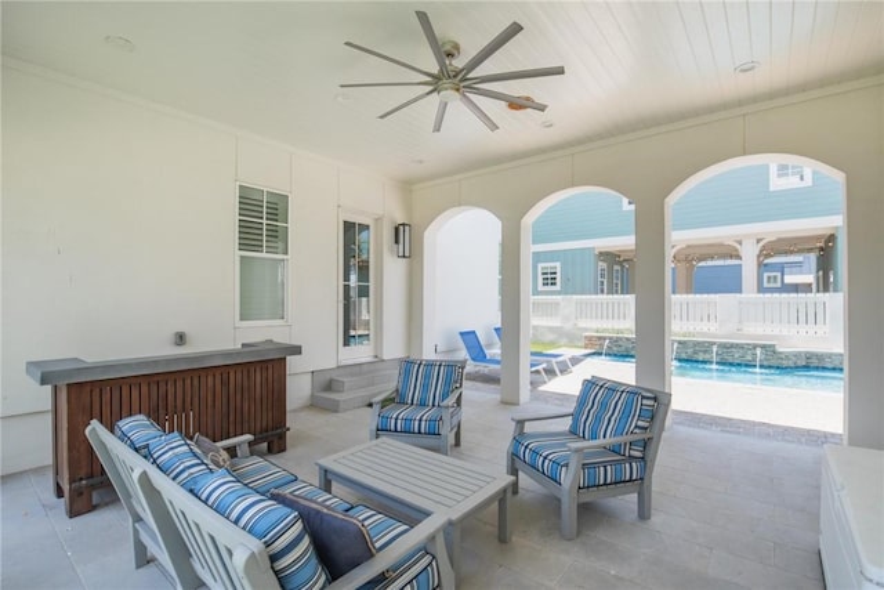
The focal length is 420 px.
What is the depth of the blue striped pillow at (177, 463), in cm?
175.9
